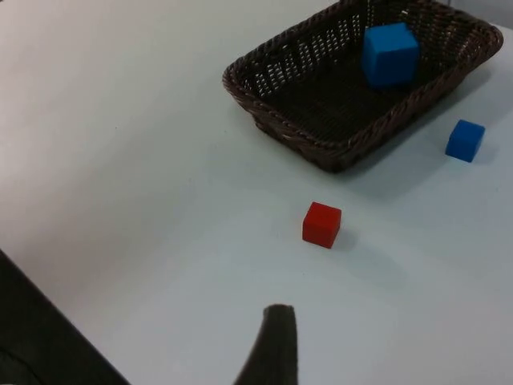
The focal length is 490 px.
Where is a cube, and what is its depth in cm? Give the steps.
Position in the image: (389, 54)
Endpoints: (391, 24), (391, 87)
Size in the image = 87 − 24 = 63 px
True size ≈ 7.2 cm
Distance = focal length × true size ÷ size in the image = 490 × 7.2 ÷ 63 = 56.0 cm
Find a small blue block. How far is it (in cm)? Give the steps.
Position in the image: (465, 139)
Endpoints: (459, 158), (471, 122)
Size in the image = √((471 − 459)² + (158 − 122)²) = 38 px
True size ≈ 4.0 cm
Distance = focal length × true size ÷ size in the image = 490 × 4.0 ÷ 38 = 51.6 cm
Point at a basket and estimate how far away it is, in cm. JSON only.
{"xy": [280, 120], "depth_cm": 50.2}
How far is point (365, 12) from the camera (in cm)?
64.7
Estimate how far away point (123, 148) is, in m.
0.580
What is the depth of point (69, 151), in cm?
58.2
